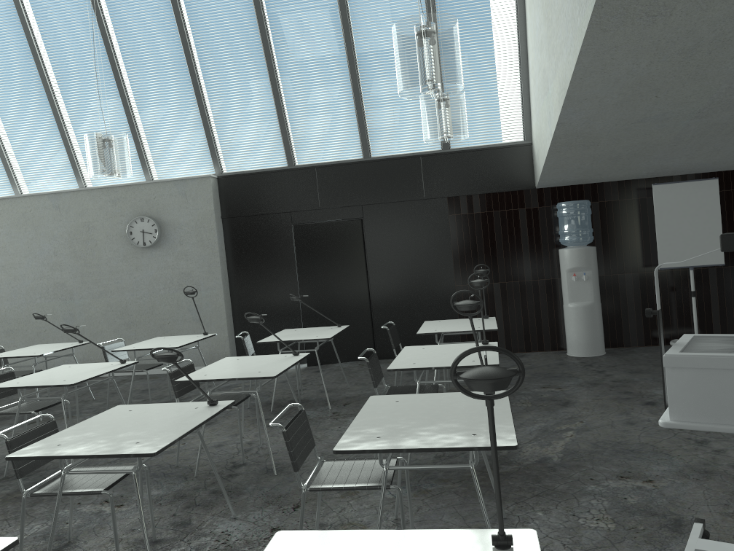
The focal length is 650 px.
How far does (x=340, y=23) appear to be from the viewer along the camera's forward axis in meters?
7.60

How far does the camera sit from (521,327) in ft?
25.9

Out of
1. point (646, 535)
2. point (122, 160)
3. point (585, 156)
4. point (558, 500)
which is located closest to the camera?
point (646, 535)

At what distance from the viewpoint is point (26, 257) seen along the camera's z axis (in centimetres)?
877

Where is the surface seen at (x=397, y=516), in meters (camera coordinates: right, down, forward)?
(0.16, 1.26, 3.40)

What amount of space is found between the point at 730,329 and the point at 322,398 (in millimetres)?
4831

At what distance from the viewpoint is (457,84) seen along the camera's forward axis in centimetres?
364

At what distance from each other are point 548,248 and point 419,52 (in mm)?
4863

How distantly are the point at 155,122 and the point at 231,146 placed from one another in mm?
1038

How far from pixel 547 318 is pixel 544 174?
1790 millimetres

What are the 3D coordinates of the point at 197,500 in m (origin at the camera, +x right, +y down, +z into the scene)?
(-1.02, 1.36, 3.90)

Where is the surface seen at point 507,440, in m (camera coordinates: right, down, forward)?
(0.53, 0.62, 2.44)

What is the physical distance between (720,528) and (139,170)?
7.76 metres

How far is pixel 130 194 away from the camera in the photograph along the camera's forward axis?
27.8ft

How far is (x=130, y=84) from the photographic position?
26.7ft

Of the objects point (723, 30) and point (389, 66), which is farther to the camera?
point (389, 66)

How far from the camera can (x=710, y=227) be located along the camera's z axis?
7086 millimetres

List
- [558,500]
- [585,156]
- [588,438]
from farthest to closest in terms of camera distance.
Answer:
[585,156] → [588,438] → [558,500]

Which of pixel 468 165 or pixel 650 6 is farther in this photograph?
pixel 468 165

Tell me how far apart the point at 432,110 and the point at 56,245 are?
19.7 ft

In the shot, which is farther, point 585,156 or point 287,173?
point 287,173

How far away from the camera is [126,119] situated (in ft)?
27.5

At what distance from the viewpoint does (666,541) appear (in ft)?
9.62
